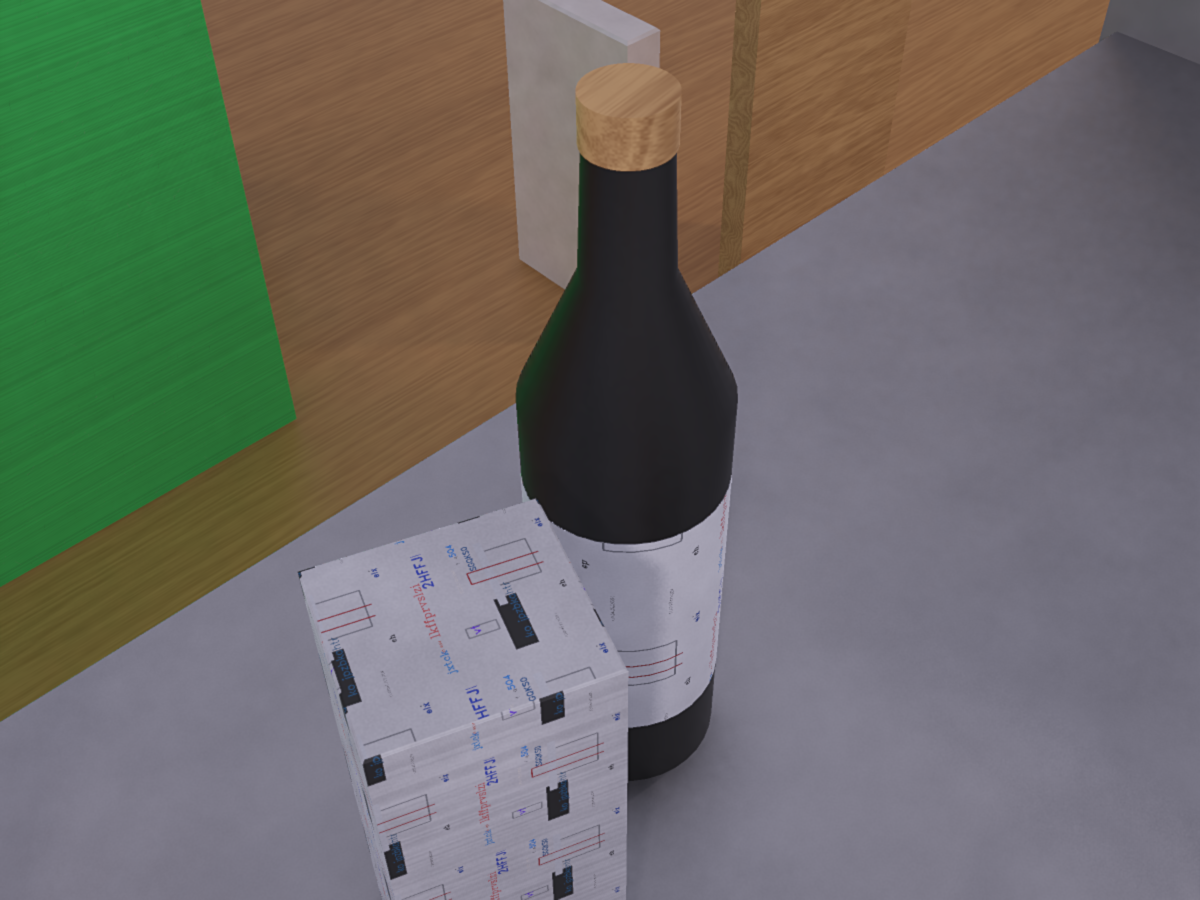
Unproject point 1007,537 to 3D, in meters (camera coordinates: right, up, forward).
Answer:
(0.199, -0.043, 0.663)

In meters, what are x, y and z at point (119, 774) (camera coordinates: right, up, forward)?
(-0.203, -0.137, 0.573)

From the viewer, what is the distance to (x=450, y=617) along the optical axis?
382 millimetres

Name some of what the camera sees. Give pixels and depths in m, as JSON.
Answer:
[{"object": "bottle", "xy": [636, 418], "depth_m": 0.431}]

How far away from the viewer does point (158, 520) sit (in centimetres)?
182.8

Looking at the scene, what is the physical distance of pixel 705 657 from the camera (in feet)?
1.756

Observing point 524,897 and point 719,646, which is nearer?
point 524,897

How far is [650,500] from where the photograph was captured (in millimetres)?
448

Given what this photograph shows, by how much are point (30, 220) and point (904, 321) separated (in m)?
1.098

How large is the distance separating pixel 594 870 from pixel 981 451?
0.359 m

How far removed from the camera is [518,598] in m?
0.386

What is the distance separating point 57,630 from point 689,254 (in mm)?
1128

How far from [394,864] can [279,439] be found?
160.5 cm

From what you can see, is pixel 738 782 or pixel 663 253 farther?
pixel 738 782

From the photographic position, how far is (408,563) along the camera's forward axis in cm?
39.6

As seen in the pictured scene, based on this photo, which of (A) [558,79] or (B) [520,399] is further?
(A) [558,79]

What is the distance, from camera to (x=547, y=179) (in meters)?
2.050

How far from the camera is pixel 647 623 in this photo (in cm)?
49.4
